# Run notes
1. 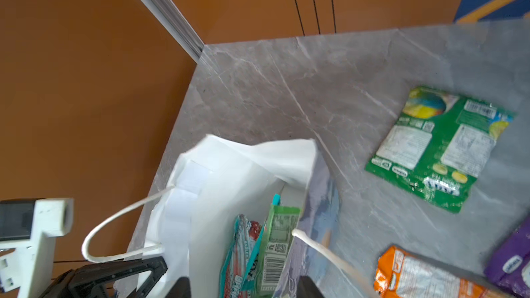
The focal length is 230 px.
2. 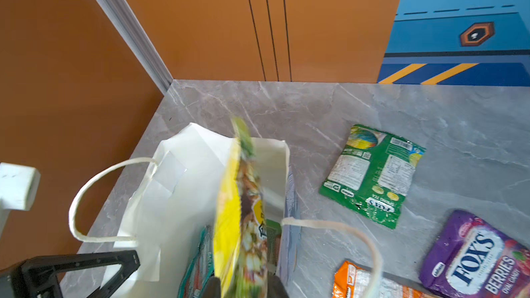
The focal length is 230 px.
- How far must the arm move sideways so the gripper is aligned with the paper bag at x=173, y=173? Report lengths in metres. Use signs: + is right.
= -0.080
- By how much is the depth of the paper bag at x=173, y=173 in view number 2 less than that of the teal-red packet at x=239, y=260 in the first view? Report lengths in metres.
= 0.072
